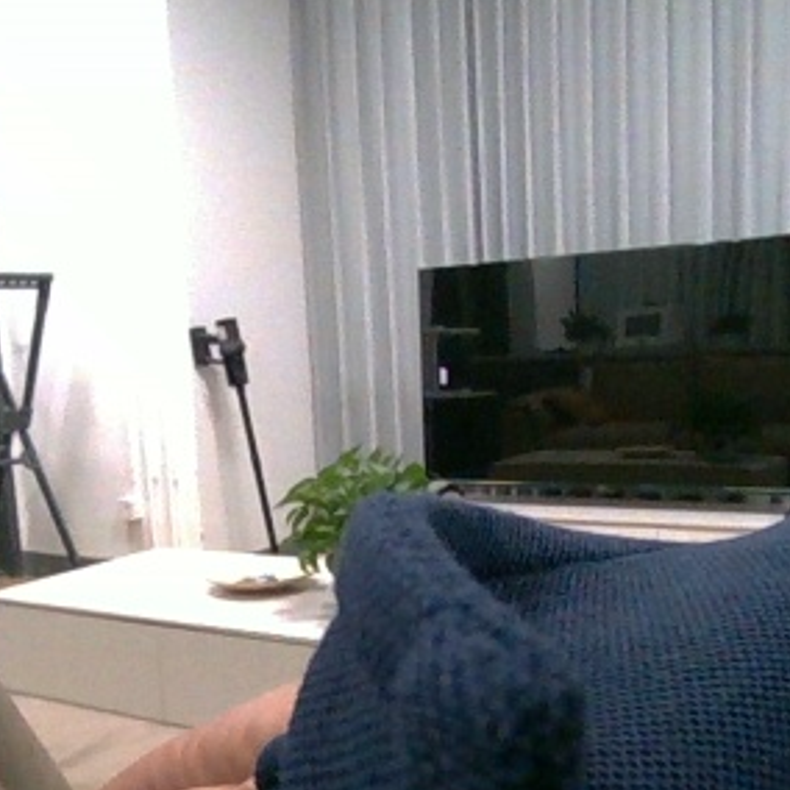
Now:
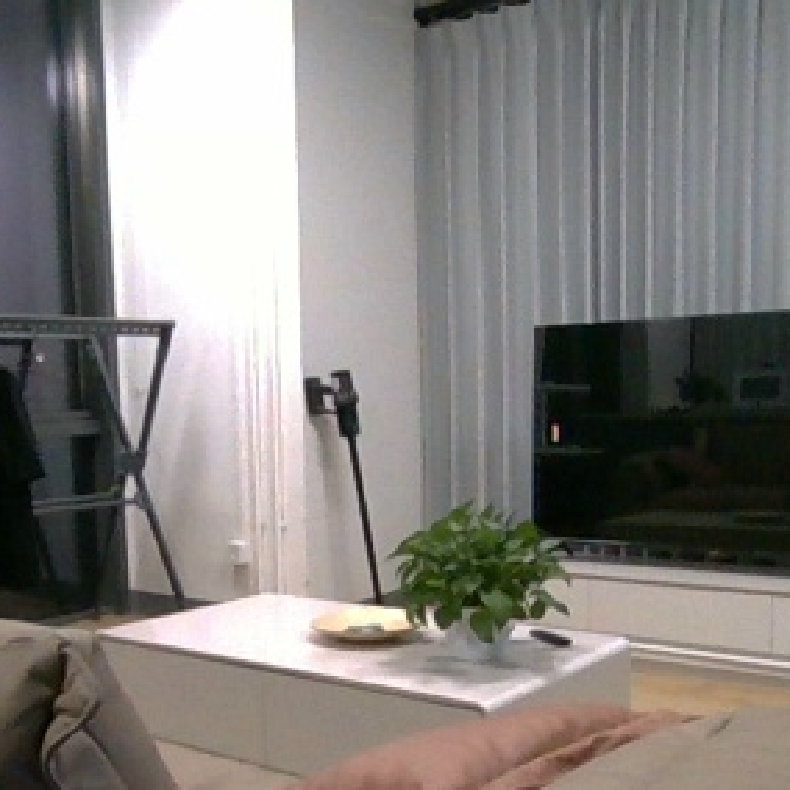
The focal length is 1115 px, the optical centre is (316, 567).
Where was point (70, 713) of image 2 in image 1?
out of view
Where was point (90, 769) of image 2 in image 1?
out of view
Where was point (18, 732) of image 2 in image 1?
out of view
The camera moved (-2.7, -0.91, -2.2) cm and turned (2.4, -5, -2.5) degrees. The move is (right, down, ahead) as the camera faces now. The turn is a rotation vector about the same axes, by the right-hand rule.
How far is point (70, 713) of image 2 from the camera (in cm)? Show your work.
In image 1: out of view, so can't triangulate
Depth ≈ 60.5 cm
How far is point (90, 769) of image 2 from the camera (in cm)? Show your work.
In image 1: out of view, so can't triangulate
Depth ≈ 60.0 cm
